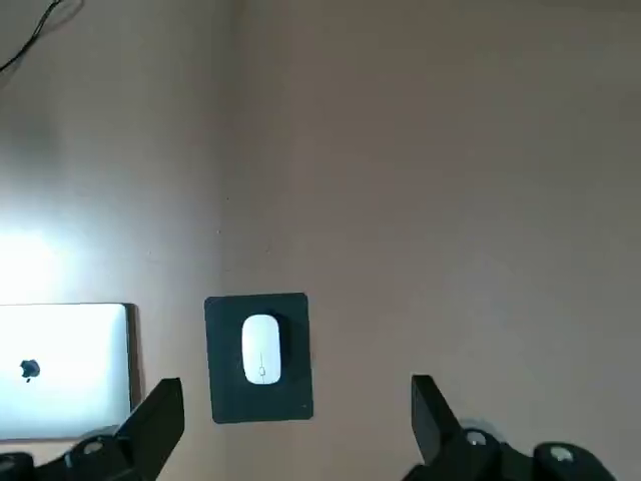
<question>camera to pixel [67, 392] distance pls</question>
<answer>61.6 centimetres</answer>
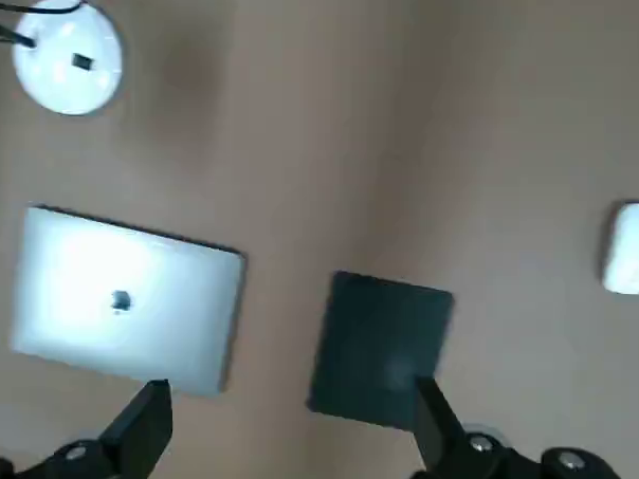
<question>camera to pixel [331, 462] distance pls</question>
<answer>58.7 centimetres</answer>
